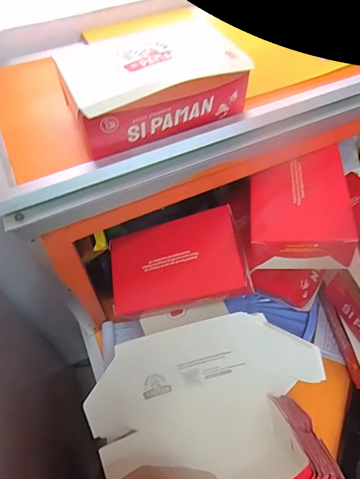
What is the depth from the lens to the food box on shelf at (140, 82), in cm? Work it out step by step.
Edge pixels: (72, 112), (246, 54)
True size parallel to the image plane ≈ 19.3 cm
Size in pixels = √((246 - 72)² + (112 - 54)²) = 183 px
Focal length ≈ 350 px
Depth = focal length · true size / size in pixels = 350 · 19.3 / 183 = 36.9 cm
